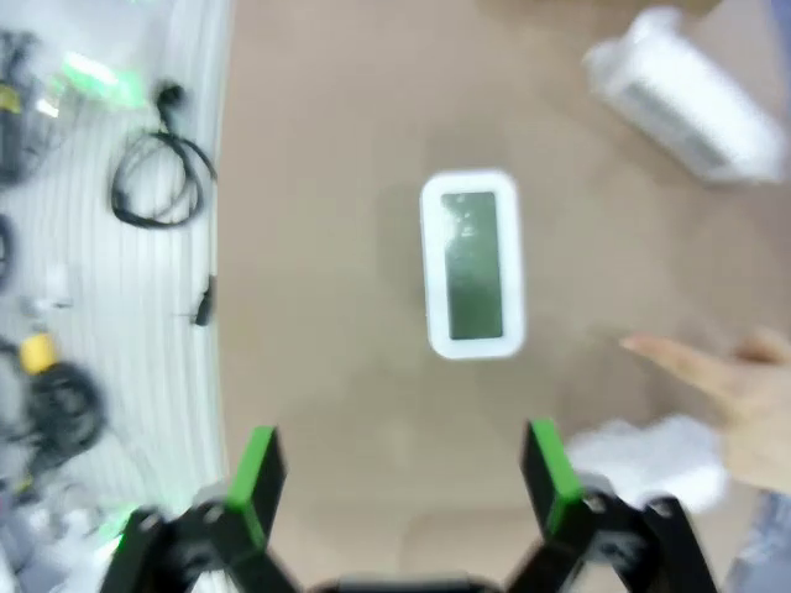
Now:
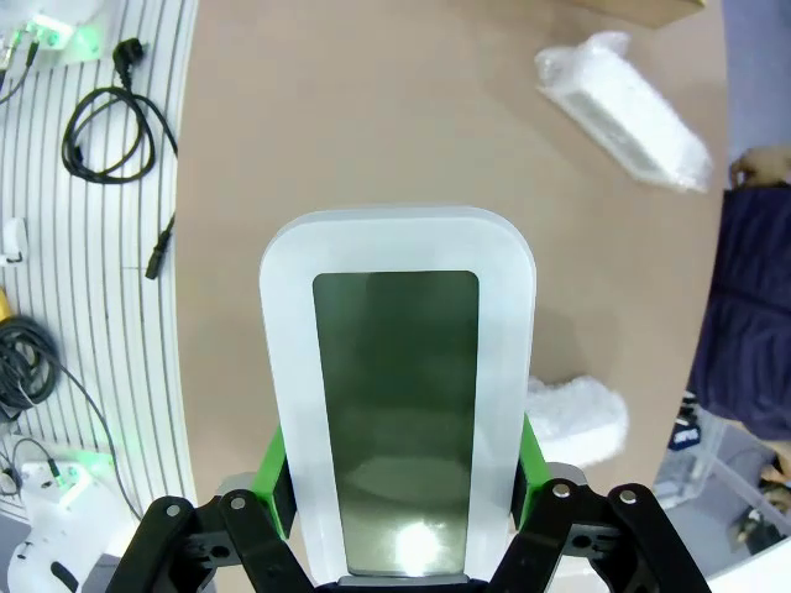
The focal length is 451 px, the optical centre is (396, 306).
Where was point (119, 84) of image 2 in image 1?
[165, 130]
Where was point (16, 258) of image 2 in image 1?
[67, 304]
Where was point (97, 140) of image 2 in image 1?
[145, 185]
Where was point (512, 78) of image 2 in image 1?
[561, 83]
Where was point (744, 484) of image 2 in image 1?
out of view
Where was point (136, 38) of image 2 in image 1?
[180, 85]
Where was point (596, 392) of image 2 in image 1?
[691, 430]
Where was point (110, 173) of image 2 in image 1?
[159, 219]
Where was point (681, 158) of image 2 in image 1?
[752, 144]
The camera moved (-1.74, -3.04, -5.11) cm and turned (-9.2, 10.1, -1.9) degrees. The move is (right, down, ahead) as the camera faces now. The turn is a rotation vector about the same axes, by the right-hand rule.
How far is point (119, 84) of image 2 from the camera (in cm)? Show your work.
Same point in image 1: (165, 130)
Lens distortion: too large to triangulate
Estimated depth ≈ 46.0 cm
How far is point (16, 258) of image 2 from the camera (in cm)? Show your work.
Same point in image 1: (67, 304)
Lens distortion: too large to triangulate
Estimated depth ≈ 47.5 cm
